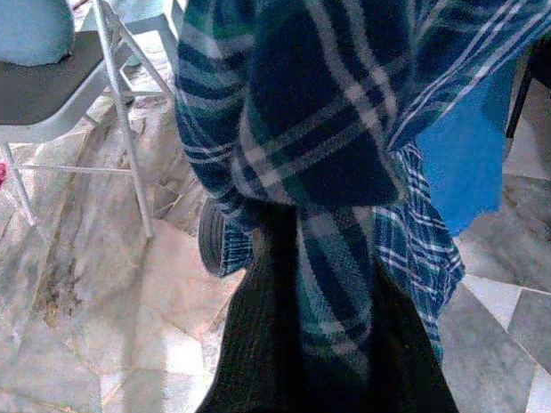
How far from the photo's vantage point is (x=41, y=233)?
106.5cm

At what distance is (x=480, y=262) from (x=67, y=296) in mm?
1007

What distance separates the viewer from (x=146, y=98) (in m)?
1.32

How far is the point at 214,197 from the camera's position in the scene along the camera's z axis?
3.50 inches

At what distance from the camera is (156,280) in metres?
0.92

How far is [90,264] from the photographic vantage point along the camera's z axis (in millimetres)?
975

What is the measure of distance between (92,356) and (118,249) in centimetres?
27.1

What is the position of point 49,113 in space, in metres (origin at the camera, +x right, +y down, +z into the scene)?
(-0.431, -0.177, 0.686)

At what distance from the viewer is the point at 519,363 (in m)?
0.69

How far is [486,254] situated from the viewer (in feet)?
2.65

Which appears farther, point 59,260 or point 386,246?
point 59,260

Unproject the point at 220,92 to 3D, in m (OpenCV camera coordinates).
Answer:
(-0.010, -0.022, 0.068)

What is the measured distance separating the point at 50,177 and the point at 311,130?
4.452 ft

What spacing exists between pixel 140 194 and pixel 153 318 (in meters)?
0.31

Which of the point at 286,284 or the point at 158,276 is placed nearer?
the point at 286,284

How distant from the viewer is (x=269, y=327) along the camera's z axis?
5.8 centimetres

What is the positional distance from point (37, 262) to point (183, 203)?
1.433 feet

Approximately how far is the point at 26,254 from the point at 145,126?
530mm

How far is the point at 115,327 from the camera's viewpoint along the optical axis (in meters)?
0.87

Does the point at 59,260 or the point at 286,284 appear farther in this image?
the point at 59,260

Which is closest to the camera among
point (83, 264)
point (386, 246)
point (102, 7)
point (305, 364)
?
point (305, 364)

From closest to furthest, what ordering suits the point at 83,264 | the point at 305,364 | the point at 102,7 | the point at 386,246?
the point at 305,364, the point at 386,246, the point at 102,7, the point at 83,264

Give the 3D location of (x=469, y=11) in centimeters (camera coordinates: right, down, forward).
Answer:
(3.8, -3.8, 7.0)
